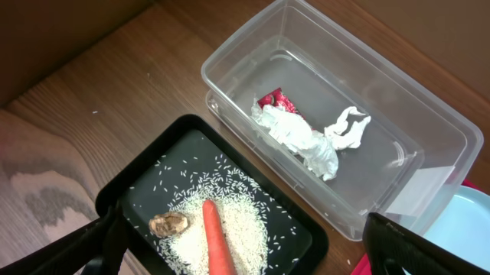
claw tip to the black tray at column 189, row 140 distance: 31.0 cm.
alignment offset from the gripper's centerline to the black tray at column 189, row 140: 8.8 cm to the left / 10.4 cm down.
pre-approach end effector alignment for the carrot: 2.9 cm to the left / 20.6 cm down.
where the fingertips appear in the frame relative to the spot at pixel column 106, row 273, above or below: Above.
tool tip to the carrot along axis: 14.3 cm.
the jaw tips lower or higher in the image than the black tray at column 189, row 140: Lower.
